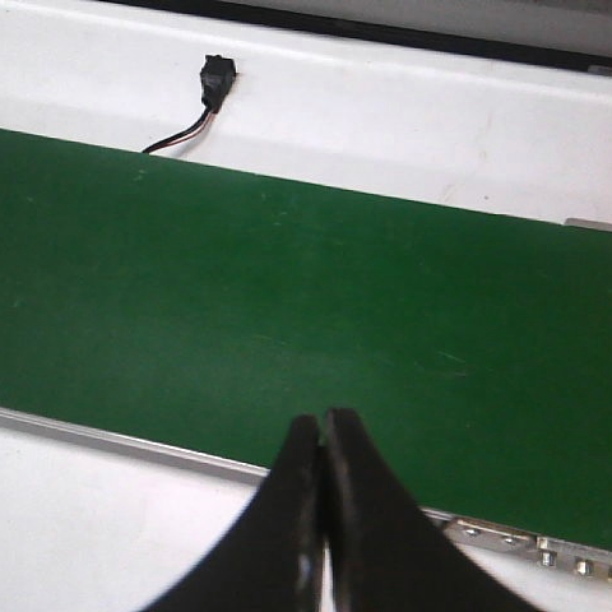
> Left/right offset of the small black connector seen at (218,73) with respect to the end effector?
Left by 75 millimetres
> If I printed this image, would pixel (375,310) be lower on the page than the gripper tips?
No
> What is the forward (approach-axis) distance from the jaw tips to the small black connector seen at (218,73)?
366 millimetres
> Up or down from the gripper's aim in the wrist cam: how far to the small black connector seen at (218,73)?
Up by 59 millimetres
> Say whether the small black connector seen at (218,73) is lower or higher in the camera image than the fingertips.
Higher
